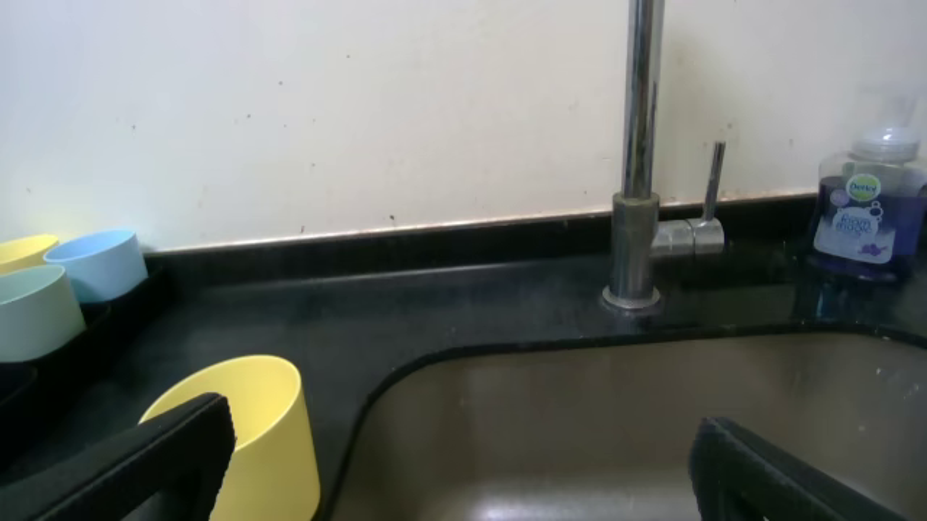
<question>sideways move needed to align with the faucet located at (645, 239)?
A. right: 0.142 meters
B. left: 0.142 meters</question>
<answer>A</answer>
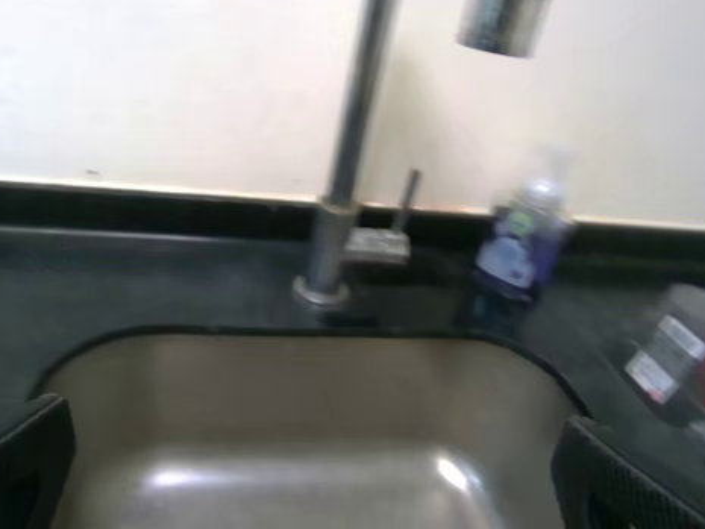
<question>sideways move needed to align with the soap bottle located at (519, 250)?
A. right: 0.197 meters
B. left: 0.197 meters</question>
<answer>A</answer>
